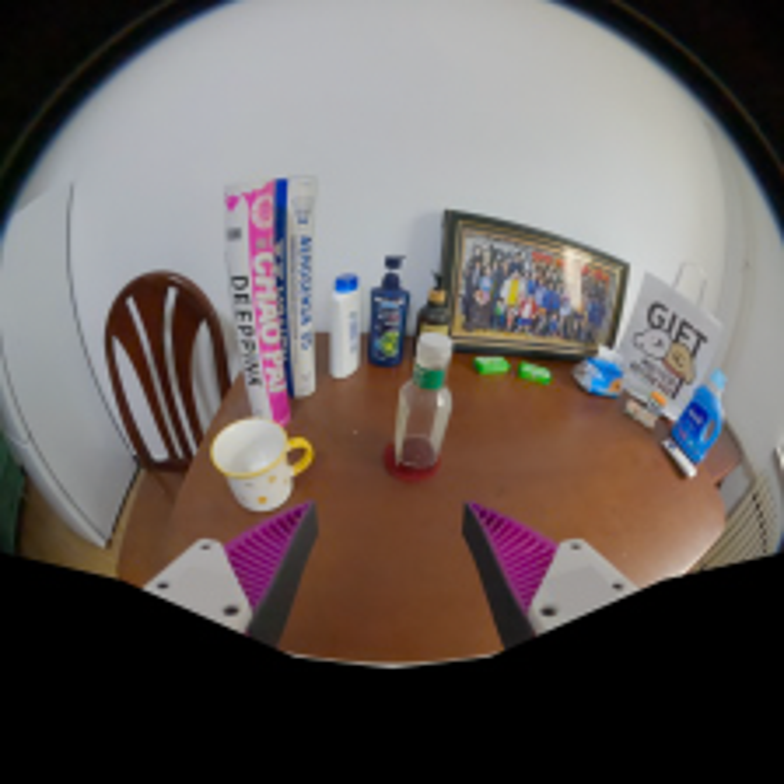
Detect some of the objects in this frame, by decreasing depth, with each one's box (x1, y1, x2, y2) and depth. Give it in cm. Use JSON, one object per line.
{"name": "framed group photo", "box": [441, 210, 630, 360], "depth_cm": 69.5}
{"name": "green block", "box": [472, 357, 511, 374], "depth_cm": 67.7}
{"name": "green block", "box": [518, 360, 553, 385], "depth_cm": 67.6}
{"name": "blue tissue pack", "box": [574, 357, 623, 396], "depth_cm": 65.0}
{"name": "dark blue pump bottle", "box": [368, 256, 410, 368], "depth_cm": 57.8}
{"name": "brown wooden chair", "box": [105, 273, 231, 472], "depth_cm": 54.4}
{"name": "white bottle", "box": [329, 273, 360, 378], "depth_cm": 53.5}
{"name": "red coaster", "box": [385, 444, 441, 483], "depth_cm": 43.9}
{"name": "white mug", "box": [210, 416, 315, 511], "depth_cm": 38.8}
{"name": "clear glass bottle", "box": [396, 332, 452, 469], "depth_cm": 35.7}
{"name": "pink box", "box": [224, 182, 290, 427], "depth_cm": 28.0}

